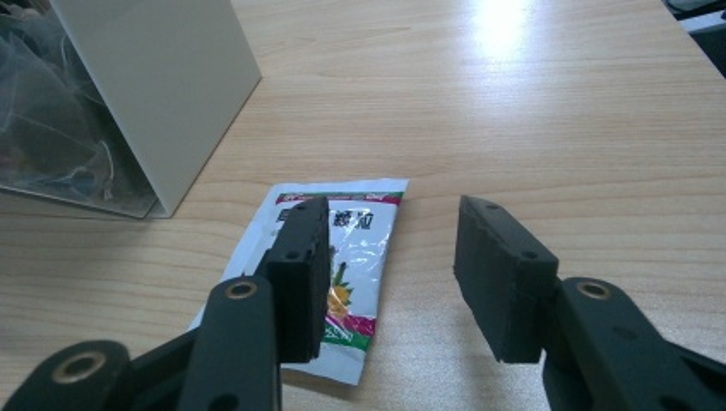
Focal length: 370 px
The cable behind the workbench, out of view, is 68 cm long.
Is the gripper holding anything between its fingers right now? No, it looks empty
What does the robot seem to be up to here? Reaching to pick something up
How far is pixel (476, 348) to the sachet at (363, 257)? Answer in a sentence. I get 0.050 metres.
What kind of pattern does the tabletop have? It has a light wood-grain pattern.
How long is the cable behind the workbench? 68 cm
